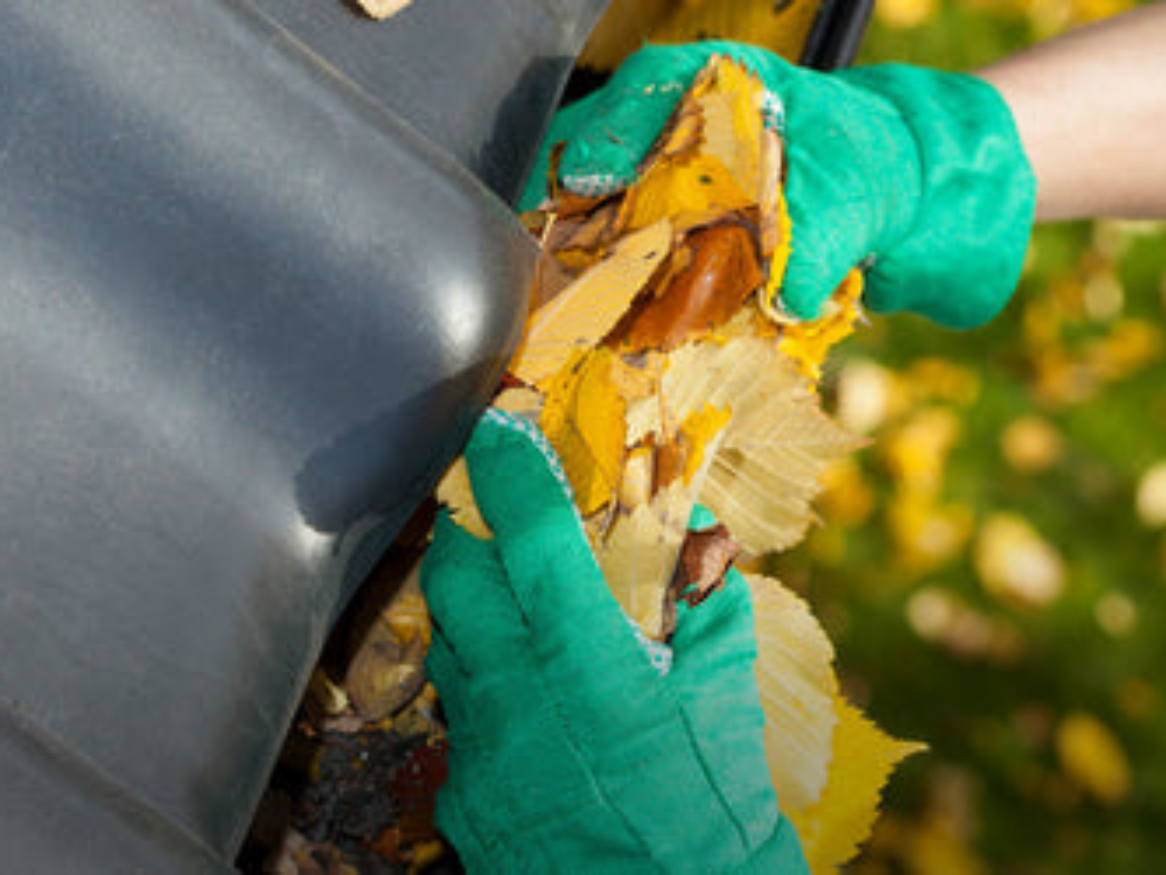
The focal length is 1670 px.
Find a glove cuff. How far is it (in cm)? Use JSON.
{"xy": [954, 197], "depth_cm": 68.8}
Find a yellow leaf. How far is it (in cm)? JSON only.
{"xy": [793, 694], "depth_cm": 55.4}
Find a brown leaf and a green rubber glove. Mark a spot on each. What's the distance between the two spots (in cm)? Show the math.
Brown leaf: pixel (698, 292), depth ≈ 56.1 cm
Green rubber glove: pixel (845, 176), depth ≈ 64.0 cm
Gap in the image plane ≈ 8.0 cm
Depth gap = 64.0 - 56.1 = 7.9 cm
Straight-line distance = sqrt(gap in the image plane^2 + depth gap^2) = sqrt(8.0^2 + 7.9^2) = 11.2 cm
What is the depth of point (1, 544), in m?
0.405
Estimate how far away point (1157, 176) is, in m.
0.806
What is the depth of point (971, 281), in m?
0.716
